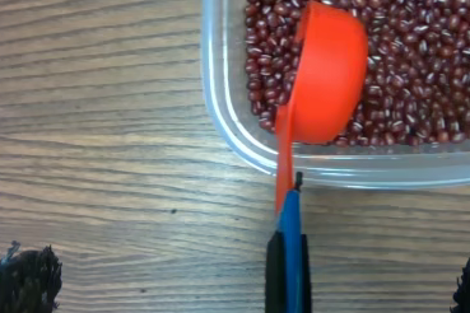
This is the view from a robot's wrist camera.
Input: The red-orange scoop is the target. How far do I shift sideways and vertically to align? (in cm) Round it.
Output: 2 cm to the right; 1 cm up.
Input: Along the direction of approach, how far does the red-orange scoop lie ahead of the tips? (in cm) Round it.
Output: 8 cm.
